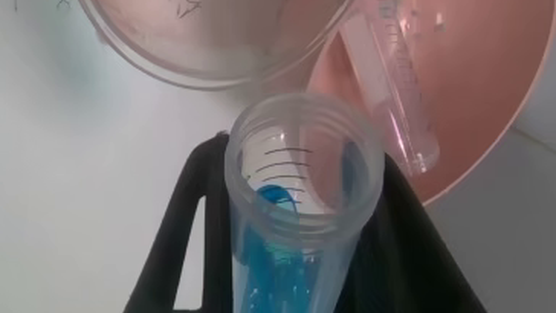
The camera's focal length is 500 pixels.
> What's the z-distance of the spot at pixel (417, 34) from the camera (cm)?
It's roughly 29.0 cm from the lens.
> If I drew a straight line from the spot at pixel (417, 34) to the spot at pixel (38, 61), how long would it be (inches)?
Close to 7.9 in.
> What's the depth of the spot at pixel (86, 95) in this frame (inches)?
8.7 in from the camera.
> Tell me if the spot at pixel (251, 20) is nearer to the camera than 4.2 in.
No
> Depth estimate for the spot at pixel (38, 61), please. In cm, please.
Roughly 20.3 cm from the viewpoint.
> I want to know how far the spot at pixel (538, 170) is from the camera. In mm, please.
Its depth is about 437 mm.
